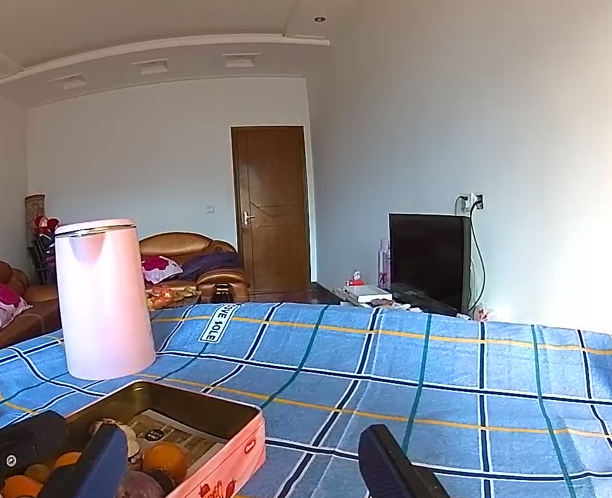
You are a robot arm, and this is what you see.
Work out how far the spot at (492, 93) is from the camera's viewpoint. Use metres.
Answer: 1.512 metres.
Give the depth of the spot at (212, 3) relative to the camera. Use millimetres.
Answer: 2750 millimetres.
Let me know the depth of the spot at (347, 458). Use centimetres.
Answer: 28.1 centimetres.
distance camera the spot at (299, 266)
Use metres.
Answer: 4.718 metres.
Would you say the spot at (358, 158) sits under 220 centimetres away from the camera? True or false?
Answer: False.
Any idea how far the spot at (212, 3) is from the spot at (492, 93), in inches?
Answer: 96.4 inches.
